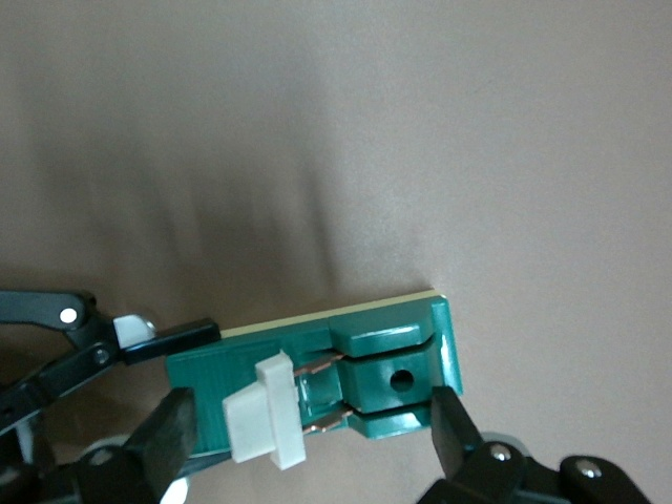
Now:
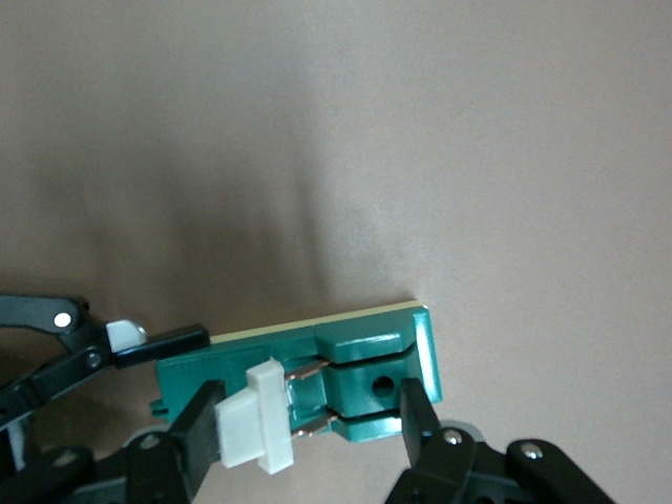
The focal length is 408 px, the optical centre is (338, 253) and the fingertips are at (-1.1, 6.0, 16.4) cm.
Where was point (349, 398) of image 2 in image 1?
[367, 392]
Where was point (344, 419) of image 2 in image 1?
[361, 414]
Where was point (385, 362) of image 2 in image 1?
[404, 355]
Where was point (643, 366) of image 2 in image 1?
out of view
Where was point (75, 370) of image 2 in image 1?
[82, 366]
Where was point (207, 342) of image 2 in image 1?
[217, 337]
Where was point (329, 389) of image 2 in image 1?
[344, 383]
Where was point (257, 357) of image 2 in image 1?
[270, 351]
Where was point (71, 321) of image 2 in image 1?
[78, 317]
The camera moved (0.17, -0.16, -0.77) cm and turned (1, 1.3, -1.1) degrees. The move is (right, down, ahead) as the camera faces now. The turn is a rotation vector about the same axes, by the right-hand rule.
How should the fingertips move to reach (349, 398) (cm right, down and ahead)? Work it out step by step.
Match in image 1: (367, 392)
Lens distortion: small
Without the rotation = (367, 392) rotated by (-1, -1.3, 1.1) degrees = (355, 400)
Disparity in x = 355 − 349 = 6 px, too small to triangulate
Estimated depth ≈ 15.7 cm
Right of the camera = (x − centre x) × depth / focal length = (349 − 338) × 15.7 / 408 = 0.4 cm
Down from the camera = (y − centre y) × depth / focal length = (398 − 253) × 15.7 / 408 = 5.6 cm
From the fingertips = (right, down, depth) − fingertips = (0.4, 5.6, 15.7) − (-1.1, 6.0, 16.4) = (1.5, -0.4, -0.7) cm
Between the fingers? yes
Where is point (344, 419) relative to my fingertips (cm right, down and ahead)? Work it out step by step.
Match in image 1: (361, 414)
Lens distortion: small
Without the rotation = (361, 414) rotated by (-1, -1.3, 1.1) degrees = (349, 422)
Disparity in x = 349 − 344 = 5 px, too small to triangulate
Estimated depth ≈ 16.1 cm
Right of the camera = (x − centre x) × depth / focal length = (344 − 338) × 16.1 / 408 = 0.2 cm
Down from the camera = (y − centre y) × depth / focal length = (419 − 253) × 16.1 / 408 = 6.6 cm
From the fingertips = (right, down, depth) − fingertips = (0.2, 6.6, 16.1) − (-1.1, 6.0, 16.4) = (1.3, 0.6, -0.3) cm
Between the fingers? yes
